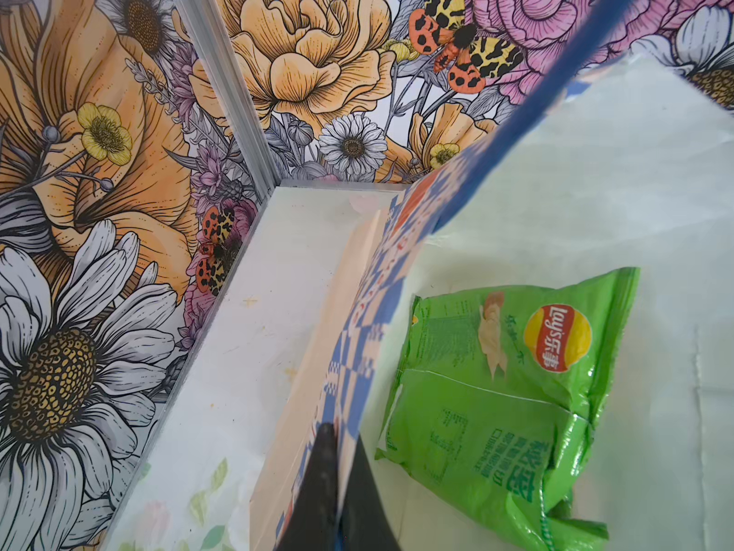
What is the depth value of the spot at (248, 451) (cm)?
approximately 36.9 cm
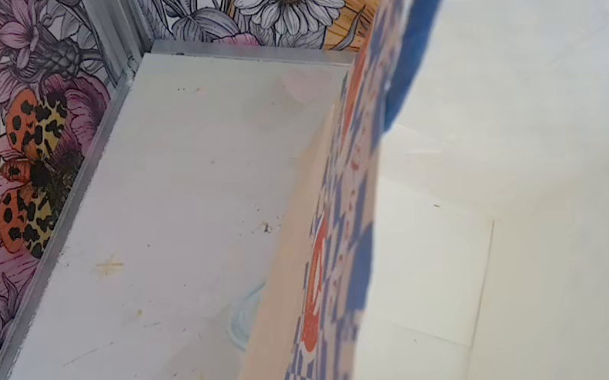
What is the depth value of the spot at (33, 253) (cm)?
approximately 50.6 cm
